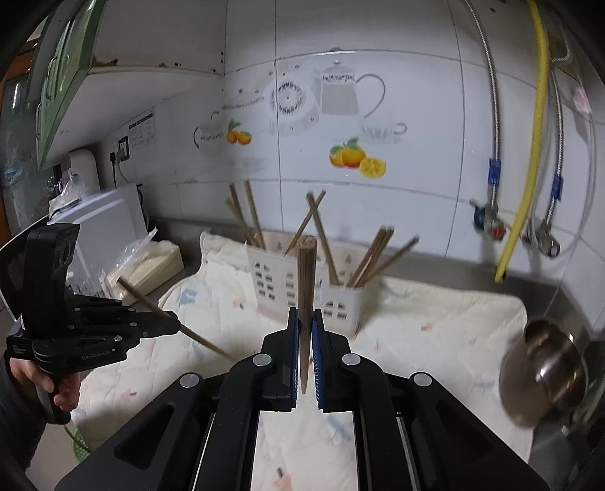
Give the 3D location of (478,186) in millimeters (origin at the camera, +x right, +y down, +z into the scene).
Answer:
(295, -117, 295)

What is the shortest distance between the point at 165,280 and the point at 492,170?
29.05 inches

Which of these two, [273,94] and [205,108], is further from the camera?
[205,108]

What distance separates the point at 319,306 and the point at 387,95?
1.178ft

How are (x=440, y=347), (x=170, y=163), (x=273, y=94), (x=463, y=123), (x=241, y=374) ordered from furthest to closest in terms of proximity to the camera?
(x=170, y=163) > (x=273, y=94) > (x=440, y=347) > (x=463, y=123) > (x=241, y=374)

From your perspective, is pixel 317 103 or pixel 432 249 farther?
pixel 432 249

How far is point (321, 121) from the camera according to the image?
35.5cm

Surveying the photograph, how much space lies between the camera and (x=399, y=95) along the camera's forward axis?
284mm

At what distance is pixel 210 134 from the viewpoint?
445mm

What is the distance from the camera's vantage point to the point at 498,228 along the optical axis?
24.9 centimetres

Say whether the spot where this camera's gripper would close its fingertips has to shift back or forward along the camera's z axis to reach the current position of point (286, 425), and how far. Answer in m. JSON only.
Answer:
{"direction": "forward", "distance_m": 0.108}

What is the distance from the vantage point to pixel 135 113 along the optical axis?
464 mm

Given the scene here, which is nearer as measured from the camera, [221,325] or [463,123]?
[463,123]

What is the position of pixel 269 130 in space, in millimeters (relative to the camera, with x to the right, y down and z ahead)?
(-62, -242, 396)

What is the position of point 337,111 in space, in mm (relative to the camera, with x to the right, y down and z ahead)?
(60, -244, 336)

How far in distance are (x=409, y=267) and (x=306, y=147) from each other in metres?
0.285

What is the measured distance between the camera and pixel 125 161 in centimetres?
60.8

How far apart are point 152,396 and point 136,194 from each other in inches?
20.98

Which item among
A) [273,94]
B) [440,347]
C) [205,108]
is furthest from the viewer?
[205,108]

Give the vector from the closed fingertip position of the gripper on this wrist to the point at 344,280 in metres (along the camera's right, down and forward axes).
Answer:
(0.068, 0.003, 0.248)

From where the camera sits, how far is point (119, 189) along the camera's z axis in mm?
467

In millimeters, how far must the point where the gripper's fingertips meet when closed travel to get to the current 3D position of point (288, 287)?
230

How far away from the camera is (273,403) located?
5.9cm

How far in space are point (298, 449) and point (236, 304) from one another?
0.304 meters

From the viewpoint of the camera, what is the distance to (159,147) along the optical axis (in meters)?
0.520

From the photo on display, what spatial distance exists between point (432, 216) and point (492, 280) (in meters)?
0.175

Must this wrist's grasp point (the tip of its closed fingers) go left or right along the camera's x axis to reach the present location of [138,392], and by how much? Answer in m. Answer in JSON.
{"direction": "left", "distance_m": 0.256}
